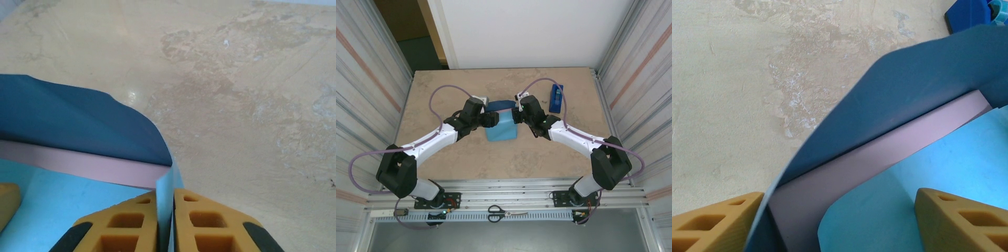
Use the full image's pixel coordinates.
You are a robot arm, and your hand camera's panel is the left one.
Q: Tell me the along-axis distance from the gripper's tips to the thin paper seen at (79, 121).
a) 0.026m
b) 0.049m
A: a) 0.026m
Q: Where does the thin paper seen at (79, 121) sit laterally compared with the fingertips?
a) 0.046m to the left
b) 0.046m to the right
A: a) 0.046m to the left
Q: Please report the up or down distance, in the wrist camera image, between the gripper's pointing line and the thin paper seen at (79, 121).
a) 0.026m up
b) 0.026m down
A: a) 0.026m up
